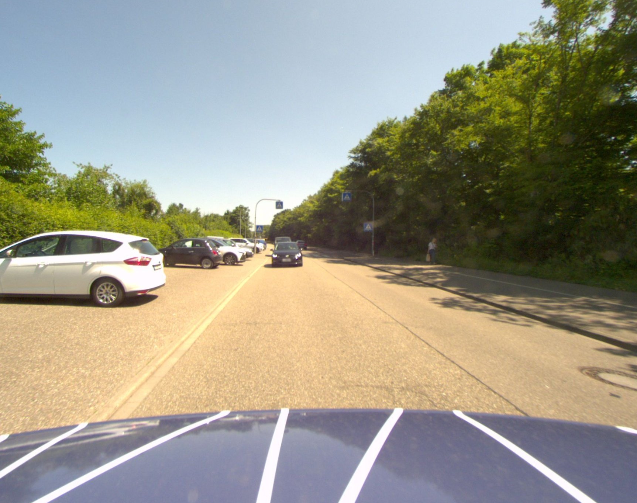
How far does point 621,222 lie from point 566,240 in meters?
2.53

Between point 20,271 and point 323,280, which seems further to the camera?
point 323,280

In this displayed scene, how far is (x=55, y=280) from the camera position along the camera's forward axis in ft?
21.1

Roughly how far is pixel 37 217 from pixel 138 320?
750 cm

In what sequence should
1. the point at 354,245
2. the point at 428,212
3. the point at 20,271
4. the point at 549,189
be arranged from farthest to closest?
the point at 354,245 → the point at 428,212 → the point at 549,189 → the point at 20,271

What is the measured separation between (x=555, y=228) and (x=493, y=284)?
4.62 metres

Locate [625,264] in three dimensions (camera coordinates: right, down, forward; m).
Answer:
(9.80, 0.42, 12.00)

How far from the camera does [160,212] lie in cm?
2672

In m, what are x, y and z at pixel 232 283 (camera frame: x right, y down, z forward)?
(-3.25, 1.19, 12.10)

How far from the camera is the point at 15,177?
16.6m

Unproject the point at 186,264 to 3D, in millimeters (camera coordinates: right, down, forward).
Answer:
(-6583, 643, 15933)

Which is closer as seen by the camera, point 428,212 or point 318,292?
point 318,292

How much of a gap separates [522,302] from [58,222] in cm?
1547

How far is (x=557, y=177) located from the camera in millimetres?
16406

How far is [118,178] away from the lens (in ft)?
95.8

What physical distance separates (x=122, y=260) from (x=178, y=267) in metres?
10.8

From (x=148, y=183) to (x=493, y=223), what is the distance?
2546 centimetres

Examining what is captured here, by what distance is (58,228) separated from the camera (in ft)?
37.4

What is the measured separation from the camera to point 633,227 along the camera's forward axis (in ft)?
41.0

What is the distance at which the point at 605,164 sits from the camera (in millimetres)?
15029

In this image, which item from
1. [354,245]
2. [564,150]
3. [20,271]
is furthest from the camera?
[354,245]

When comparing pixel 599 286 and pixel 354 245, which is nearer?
pixel 599 286

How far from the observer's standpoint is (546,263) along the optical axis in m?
15.8
